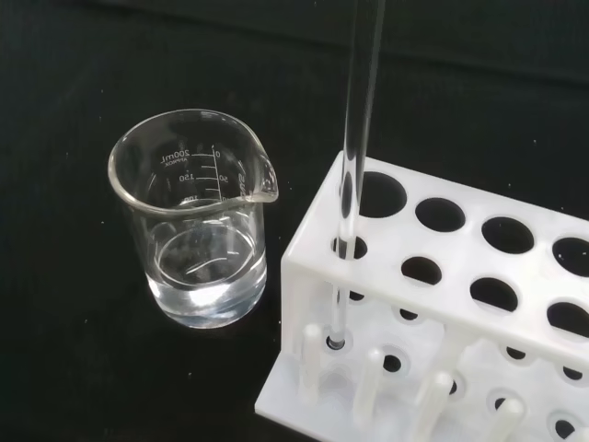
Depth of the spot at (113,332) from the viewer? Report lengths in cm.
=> 30.3
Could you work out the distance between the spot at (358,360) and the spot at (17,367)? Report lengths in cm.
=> 17.4
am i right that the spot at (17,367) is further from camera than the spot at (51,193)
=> No.
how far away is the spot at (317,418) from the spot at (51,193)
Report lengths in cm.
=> 22.4
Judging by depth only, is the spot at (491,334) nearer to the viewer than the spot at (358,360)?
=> Yes.
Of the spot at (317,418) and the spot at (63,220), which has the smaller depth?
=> spot at (317,418)
